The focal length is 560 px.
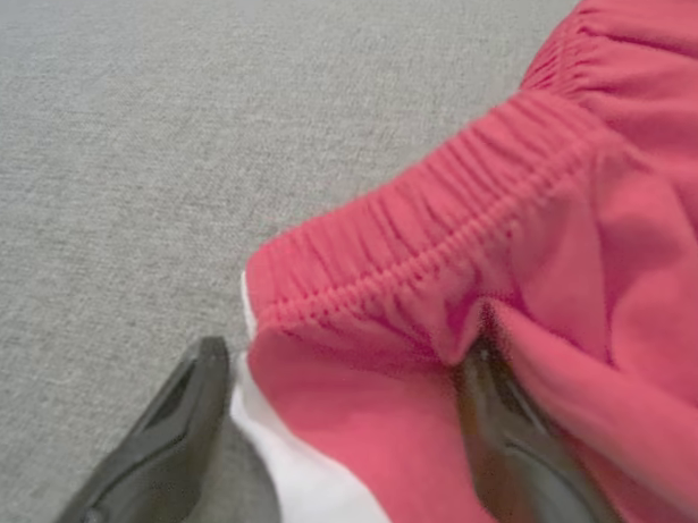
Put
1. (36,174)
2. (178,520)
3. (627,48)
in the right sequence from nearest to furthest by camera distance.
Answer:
1. (178,520)
2. (627,48)
3. (36,174)

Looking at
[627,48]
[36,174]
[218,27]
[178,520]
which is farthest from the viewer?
[218,27]

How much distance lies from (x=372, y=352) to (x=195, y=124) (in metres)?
0.102

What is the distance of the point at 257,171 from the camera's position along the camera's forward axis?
5.75 inches

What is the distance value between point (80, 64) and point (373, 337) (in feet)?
0.560

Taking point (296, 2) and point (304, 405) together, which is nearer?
point (304, 405)

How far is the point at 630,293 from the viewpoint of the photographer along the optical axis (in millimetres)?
90

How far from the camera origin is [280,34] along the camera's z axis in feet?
0.695

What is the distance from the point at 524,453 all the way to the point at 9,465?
86 millimetres

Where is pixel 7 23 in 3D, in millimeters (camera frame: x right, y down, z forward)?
(-149, -104, 246)

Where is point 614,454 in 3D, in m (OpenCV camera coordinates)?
(0.037, 0.027, 0.077)

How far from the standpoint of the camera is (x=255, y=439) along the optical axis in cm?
9.0

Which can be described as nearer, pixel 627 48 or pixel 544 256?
pixel 544 256

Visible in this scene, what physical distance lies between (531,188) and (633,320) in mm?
26

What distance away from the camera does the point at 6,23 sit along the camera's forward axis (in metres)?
0.246

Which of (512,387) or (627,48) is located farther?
(627,48)

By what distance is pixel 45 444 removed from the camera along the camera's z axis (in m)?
0.096

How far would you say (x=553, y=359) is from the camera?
8.5 centimetres

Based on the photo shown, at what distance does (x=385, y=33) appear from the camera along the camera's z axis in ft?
0.688

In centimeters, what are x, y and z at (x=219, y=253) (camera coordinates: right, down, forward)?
(-2.9, -0.2, 12.5)

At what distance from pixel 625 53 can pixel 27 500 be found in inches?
5.65

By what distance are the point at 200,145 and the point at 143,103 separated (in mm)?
34

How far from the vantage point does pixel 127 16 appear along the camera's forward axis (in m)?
0.240
